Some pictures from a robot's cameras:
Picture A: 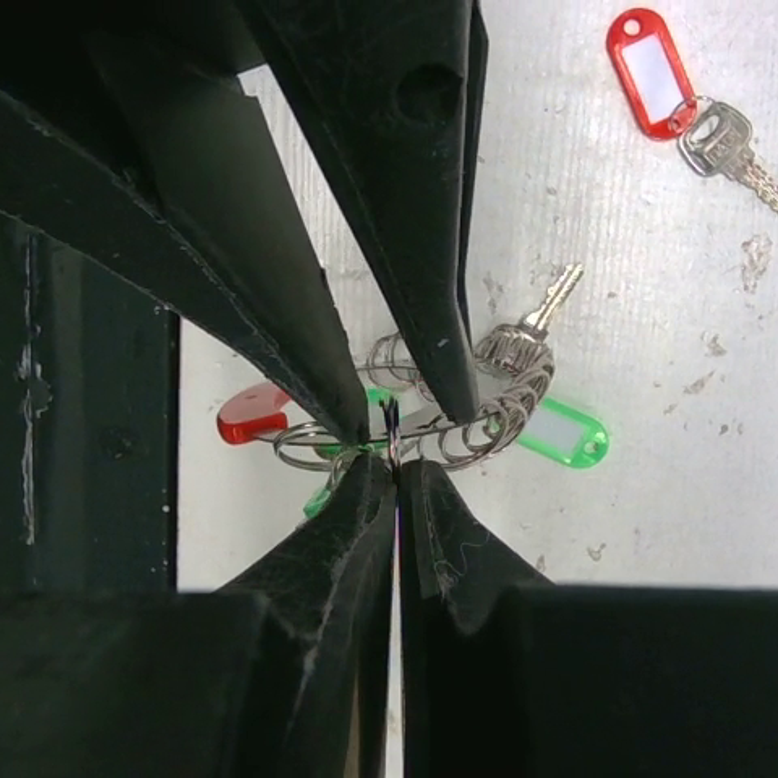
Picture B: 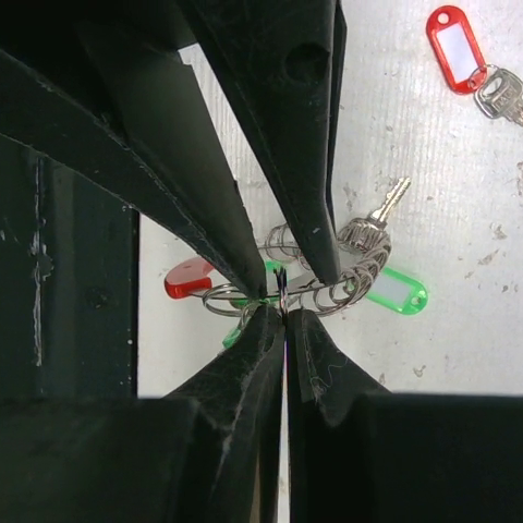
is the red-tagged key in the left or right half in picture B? Right.
